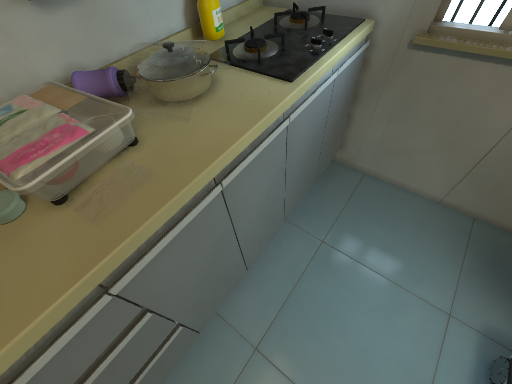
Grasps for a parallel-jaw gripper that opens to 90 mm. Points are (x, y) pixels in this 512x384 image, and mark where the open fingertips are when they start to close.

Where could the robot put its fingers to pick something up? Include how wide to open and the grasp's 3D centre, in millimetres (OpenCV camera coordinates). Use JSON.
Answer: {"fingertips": [[48, 208], [72, 190]], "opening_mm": 52, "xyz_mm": [-404, 16, 479]}

